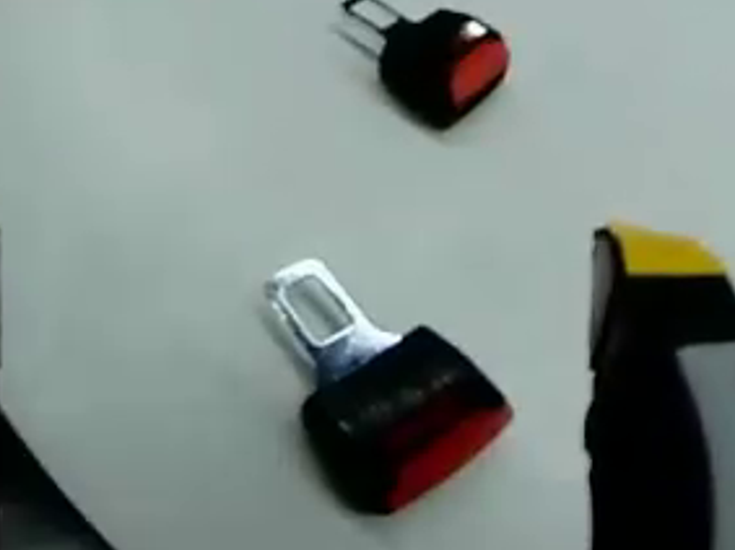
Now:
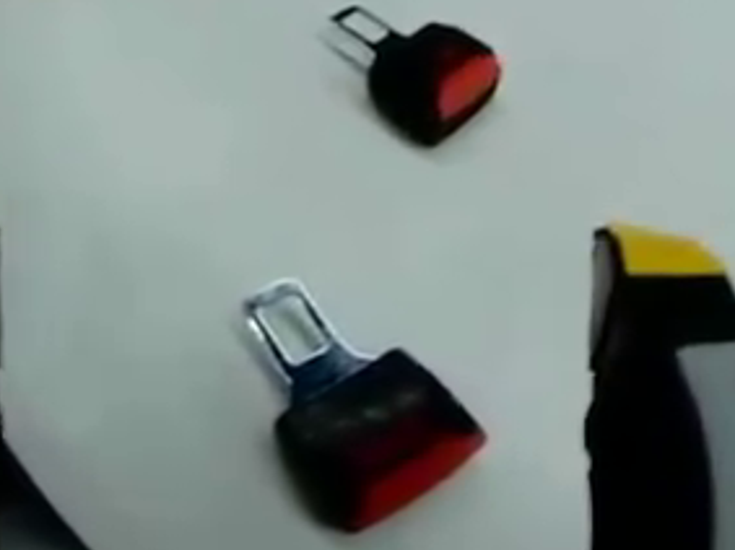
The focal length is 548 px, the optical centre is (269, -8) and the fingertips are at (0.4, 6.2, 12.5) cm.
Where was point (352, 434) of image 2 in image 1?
[384, 414]
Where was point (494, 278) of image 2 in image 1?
[510, 259]
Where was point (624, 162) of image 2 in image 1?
[630, 148]
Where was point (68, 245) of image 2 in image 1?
[74, 234]
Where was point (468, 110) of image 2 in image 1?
[480, 93]
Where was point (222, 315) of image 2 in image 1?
[240, 299]
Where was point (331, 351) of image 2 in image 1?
[354, 332]
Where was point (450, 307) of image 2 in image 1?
[468, 287]
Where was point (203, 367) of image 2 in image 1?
[220, 354]
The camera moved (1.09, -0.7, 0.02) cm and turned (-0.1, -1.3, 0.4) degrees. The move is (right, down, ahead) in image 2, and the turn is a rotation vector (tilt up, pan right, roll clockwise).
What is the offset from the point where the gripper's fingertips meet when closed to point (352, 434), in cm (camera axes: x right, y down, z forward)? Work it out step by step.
Same point in image 1: (384, 414)
Lens distortion: too large to triangulate
Estimated depth ≈ 11.0 cm
Right of the camera ≈ 2.2 cm
Down from the camera ≈ 11.9 cm
Offset = (right, down, depth) - fingertips = (2.2, 11.9, 11.0) - (0.4, 6.2, 12.5) = (1.8, 5.7, -1.5) cm
Between the fingers? no
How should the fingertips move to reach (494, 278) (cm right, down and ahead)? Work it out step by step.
Same point in image 1: (510, 259)
Lens distortion: large, but it has little effect on this depth
Corrected for the turn = (510, 259) rotated by (0.1, 1.3, -0.4) degrees = (527, 259)
Disparity in x = 527 - 494 = 33 px
Pixels from centre = 527 - 269 = 258 px
Depth = (focal length × move right - pixels from centre × move ahead) / disparity = (548 × 1.09 - 258 × 0.02) / 33 = (597.32 - 5.16) / 33 = 592.16 / 33 = 17.9 cm
Right of the camera ≈ 8.7 cm
Down from the camera ≈ 11.2 cm
Offset = (right, down, depth) - fingertips = (8.7, 11.2, 17.9) - (0.4, 6.2, 12.5) = (8.3, 5.0, 5.4) cm
Between the fingers? no
